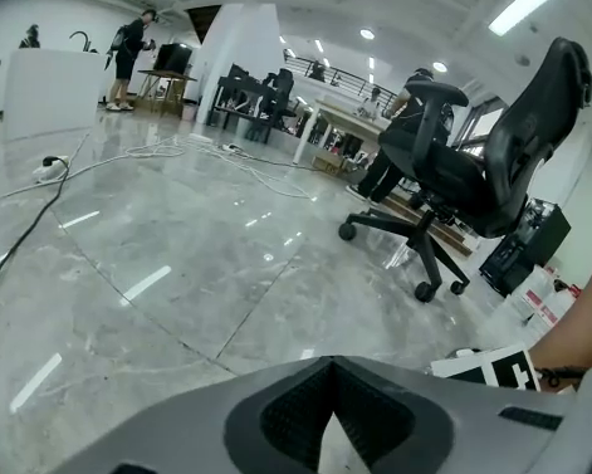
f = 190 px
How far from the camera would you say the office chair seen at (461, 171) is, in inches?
18.2 in, roughly.
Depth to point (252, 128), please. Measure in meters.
It's roughly 3.107 m from the lens.
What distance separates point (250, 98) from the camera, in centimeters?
It's about 302.9 cm away.
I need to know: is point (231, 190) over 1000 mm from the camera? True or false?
False
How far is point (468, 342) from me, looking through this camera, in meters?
It's 0.406 m away.
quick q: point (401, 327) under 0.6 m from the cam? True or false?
True
